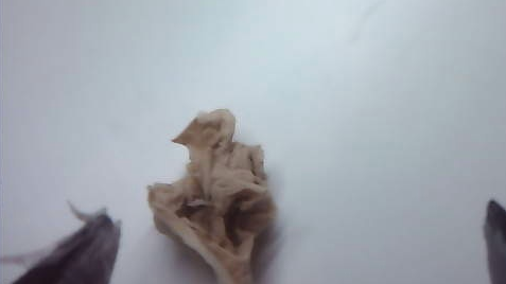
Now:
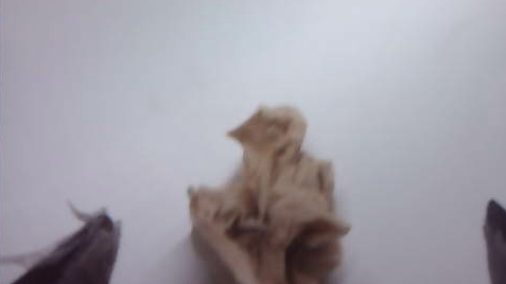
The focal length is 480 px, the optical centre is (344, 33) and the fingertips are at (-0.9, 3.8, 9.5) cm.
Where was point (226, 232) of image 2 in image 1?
[176, 212]
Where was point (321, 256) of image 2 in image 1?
[255, 216]
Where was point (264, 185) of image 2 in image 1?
[206, 173]
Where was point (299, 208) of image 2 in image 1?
[230, 184]
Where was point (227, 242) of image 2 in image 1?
[177, 219]
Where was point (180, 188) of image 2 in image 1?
[141, 185]
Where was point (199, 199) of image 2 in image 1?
[155, 193]
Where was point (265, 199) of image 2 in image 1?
[207, 183]
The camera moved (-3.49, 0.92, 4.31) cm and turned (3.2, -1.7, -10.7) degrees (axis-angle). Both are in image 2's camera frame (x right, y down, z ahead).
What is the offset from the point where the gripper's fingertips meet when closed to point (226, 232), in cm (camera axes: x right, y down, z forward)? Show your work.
Match in image 1: (176, 212)
Lens distortion: small
Corrected for the turn = (176, 212) rotated by (-3.2, 1.7, 10.7) degrees = (155, 207)
Shift in x = 155 − 226 = -71 px
Pixels from centre = 155 − 344 = -189 px
Depth = (focal length × move right − pixels from centre × move ahead) / shift = (480 × (-3.49) − (-189) × 4.31) / (-71) = (-1675.2 − (-814.59)) / (-71) = -860.61 / (-71) = 12.1 cm
Right of the camera = (x − centre x) × depth / focal length = (226 − 344) × 12.1 / 480 = -3.0 cm
Down from the camera = (y − centre y) × depth / focal length = (232 − 33) × 12.1 / 480 = 5.0 cm
Offset = (right, down, depth) − fingertips = (-3.0, 5.0, 12.1) − (-0.9, 3.8, 9.5) = (-2.1, 1.2, 2.6) cm
Between the fingers? no
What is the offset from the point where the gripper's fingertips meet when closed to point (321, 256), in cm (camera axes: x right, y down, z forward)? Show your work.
Match in image 1: (255, 216)
Lens distortion: small
Corrected for the turn = (255, 216) rotated by (-3.2, 1.7, 10.7) degrees = (232, 227)
Shift in x = 232 − 321 = -89 px
Pixels from centre = 232 − 344 = -112 px
Depth = (focal length × move right − pixels from centre × move ahead) / shift = (480 × (-3.49) − (-112) × 4.31) / (-89) = (-1675.2 − (-482.72)) / (-89) = -1192.48 / (-89) = 13.4 cm
Right of the camera = (x − centre x) × depth / focal length = (321 − 344) × 13.4 / 480 = -0.6 cm
Down from the camera = (y − centre y) × depth / focal length = (256 − 33) × 13.4 / 480 = 6.2 cm
Offset = (right, down, depth) − fingertips = (-0.6, 6.2, 13.4) − (-0.9, 3.8, 9.5) = (0.3, 2.4, 3.9) cm
Between the fingers? no
